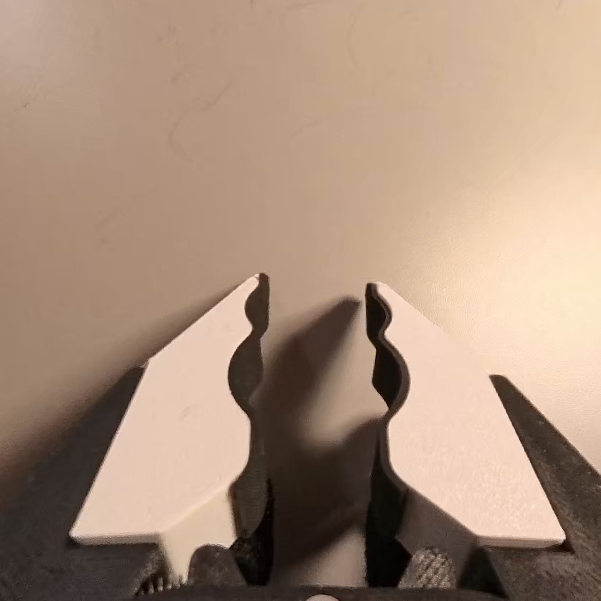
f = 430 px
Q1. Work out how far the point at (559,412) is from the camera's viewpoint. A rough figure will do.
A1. approx. 15 centimeters

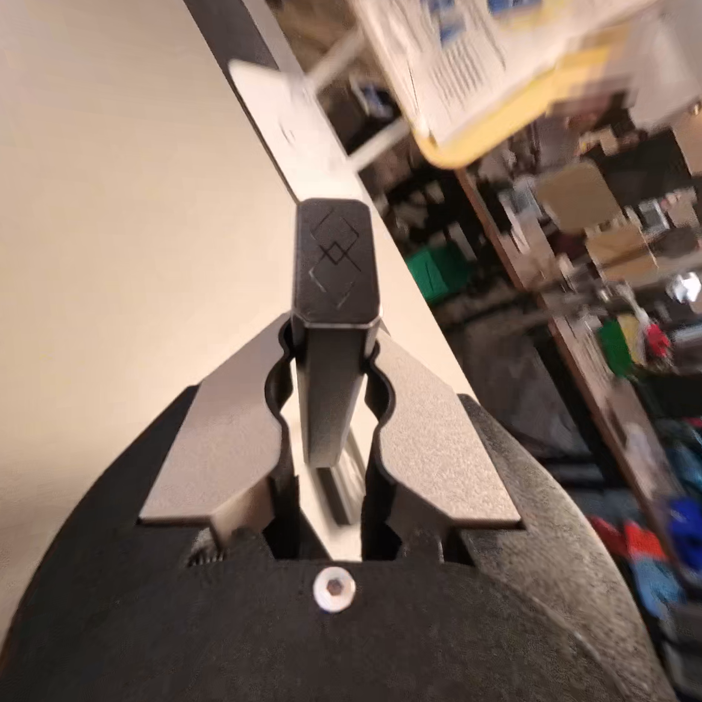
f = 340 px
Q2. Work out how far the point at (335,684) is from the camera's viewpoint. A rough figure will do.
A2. approx. 4 centimeters

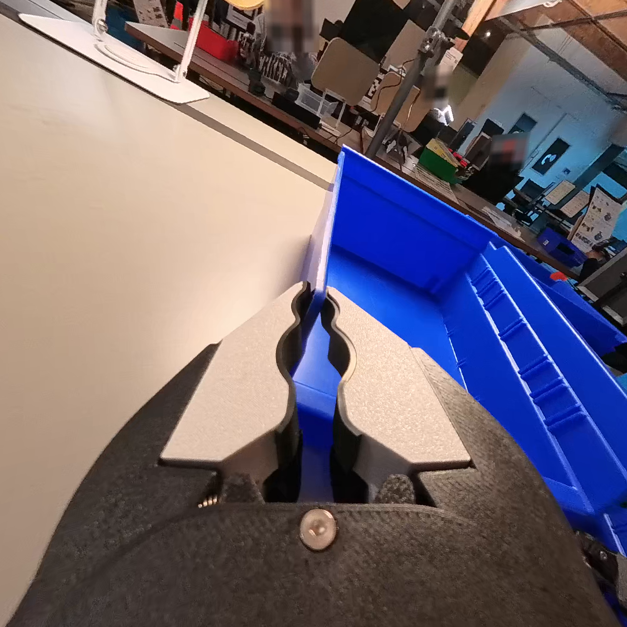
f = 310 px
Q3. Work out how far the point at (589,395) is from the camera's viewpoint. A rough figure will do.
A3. approx. 20 centimeters

